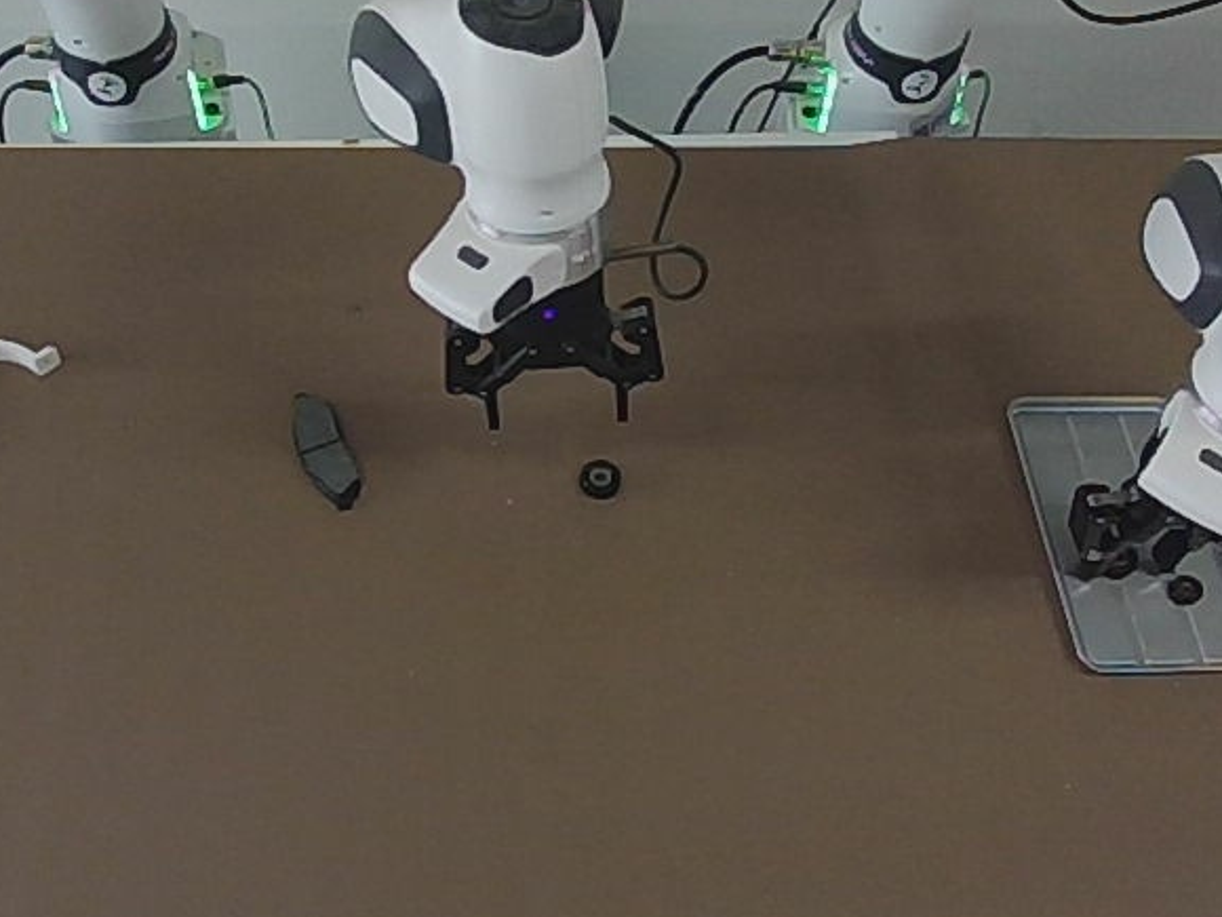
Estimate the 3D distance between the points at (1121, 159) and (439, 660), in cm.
82.0
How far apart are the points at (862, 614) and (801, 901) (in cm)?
21.8
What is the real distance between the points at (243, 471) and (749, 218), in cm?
51.7
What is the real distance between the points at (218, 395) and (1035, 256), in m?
0.73
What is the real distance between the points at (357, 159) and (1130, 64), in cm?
140.0
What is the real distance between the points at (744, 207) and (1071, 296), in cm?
29.7
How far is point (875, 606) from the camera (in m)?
0.97
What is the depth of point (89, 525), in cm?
99.5
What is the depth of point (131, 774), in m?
0.88
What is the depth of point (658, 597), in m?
0.97
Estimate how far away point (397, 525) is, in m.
1.00
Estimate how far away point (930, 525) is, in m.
1.01
